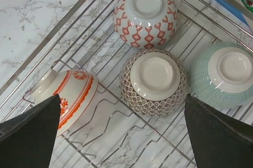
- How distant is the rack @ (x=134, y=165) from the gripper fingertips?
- 286 millimeters.
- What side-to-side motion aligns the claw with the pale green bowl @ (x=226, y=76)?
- Right: 150 millimeters.
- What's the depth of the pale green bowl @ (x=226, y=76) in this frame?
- 333 millimeters.
